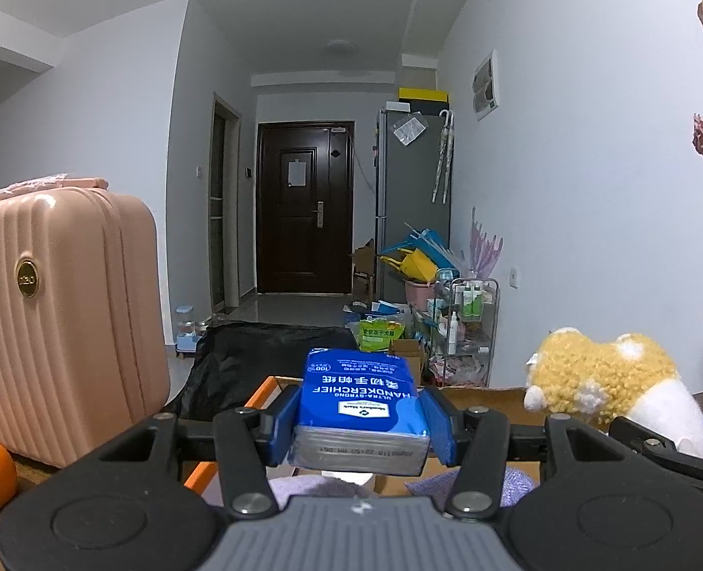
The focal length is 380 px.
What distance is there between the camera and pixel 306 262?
461.0cm

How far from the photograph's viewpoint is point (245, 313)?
3805 millimetres

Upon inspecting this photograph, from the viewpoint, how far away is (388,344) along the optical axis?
2.353 m

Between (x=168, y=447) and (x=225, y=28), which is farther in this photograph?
(x=225, y=28)

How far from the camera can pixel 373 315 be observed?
272.8cm

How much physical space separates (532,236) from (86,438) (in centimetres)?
155.1

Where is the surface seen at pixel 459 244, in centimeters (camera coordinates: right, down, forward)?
(73.5, -28.7, 250.2)

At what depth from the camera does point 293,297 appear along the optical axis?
454.7 cm

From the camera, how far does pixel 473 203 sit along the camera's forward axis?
218.9 centimetres

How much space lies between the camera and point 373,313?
2.723 m

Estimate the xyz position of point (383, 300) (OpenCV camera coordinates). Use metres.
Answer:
(0.240, 0.114, 2.860)

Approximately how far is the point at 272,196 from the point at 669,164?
427.1 centimetres

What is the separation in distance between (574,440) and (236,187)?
12.932ft

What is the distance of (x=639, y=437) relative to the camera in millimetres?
131

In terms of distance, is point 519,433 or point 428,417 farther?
point 428,417

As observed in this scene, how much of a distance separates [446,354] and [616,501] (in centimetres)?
188.5

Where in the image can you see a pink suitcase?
[53, 317]

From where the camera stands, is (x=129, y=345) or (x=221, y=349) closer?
(x=129, y=345)
